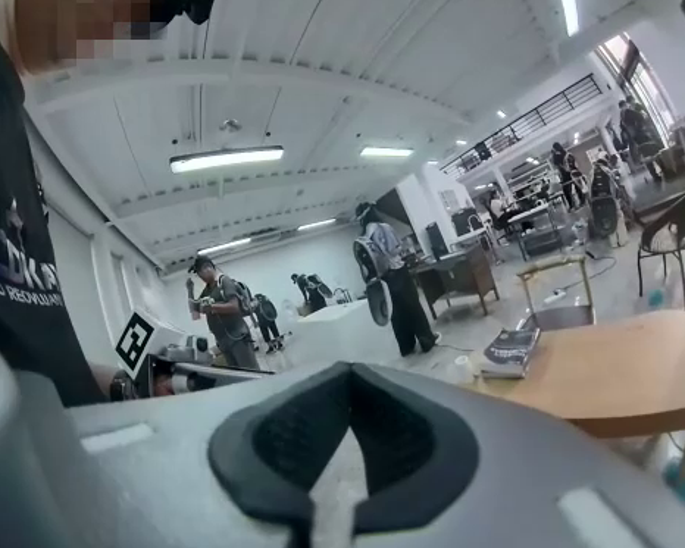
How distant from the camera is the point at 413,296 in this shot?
220.0 cm

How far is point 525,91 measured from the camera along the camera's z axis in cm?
226.7

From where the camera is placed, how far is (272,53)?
1275mm

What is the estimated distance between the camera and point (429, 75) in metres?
2.021

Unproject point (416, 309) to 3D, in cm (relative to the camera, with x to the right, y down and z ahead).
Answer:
(74.9, 36.5, 218.1)

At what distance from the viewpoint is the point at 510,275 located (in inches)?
115.54

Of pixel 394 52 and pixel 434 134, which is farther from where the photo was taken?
pixel 434 134

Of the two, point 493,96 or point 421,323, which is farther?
point 493,96

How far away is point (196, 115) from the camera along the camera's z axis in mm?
1559

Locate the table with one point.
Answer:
(622, 373)

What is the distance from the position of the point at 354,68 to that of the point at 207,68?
139.7 centimetres

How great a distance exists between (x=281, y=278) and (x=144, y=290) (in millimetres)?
2675

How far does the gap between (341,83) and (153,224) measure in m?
3.544

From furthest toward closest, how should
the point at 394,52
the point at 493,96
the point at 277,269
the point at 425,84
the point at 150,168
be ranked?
the point at 277,269 > the point at 493,96 > the point at 425,84 > the point at 150,168 > the point at 394,52

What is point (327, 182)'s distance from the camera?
404.8 centimetres

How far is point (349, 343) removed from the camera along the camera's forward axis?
2.760m

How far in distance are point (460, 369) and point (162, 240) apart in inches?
198.53

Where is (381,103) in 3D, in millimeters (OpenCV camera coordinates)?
(493, -2201, 2374)
